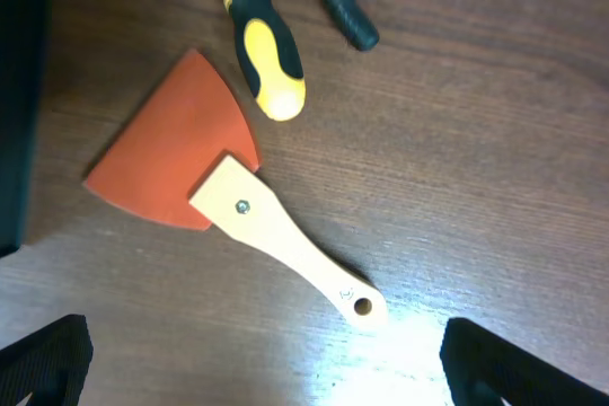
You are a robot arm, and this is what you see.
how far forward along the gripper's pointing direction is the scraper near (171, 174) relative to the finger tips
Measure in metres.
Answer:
0.116 metres.
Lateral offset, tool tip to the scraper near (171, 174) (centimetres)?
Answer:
I'd say 5.2 centimetres to the left.
